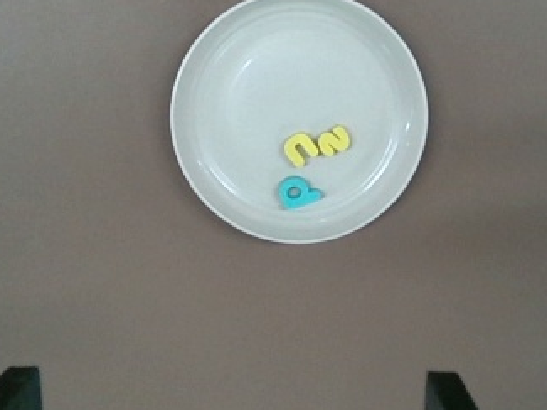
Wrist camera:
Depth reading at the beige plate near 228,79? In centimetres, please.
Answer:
roughly 51.0 cm
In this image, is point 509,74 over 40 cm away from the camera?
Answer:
yes
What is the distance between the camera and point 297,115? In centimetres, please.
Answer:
roughly 51.8 cm
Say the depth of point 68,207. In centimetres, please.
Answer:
roughly 54.6 cm
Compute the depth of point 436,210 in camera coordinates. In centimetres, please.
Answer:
roughly 53.8 cm
